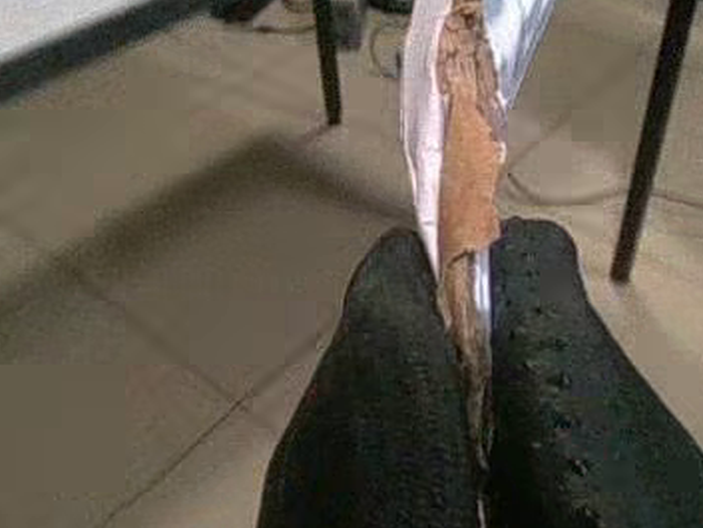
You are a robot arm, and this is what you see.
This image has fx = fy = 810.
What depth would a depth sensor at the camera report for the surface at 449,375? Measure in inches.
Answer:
~2.8 inches
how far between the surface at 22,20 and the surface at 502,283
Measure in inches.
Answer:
~9.3 inches
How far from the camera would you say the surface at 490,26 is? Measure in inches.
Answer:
~3.9 inches
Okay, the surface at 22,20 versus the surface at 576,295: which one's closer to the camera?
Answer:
The surface at 576,295
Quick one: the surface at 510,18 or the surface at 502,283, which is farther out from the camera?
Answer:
The surface at 510,18
